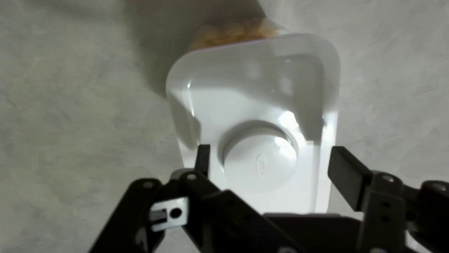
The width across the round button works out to 5cm.
